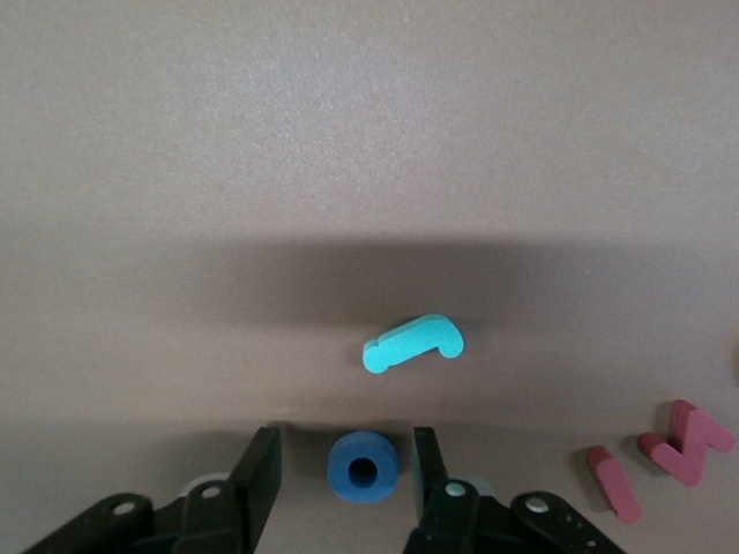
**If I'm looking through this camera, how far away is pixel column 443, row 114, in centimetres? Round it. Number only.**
14

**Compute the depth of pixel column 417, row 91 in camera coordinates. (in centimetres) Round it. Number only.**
14

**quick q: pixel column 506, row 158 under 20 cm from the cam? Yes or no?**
yes

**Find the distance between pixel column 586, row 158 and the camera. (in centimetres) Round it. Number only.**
14

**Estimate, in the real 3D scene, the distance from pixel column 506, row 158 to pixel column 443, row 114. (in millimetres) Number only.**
24

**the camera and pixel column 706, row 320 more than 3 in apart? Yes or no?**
yes

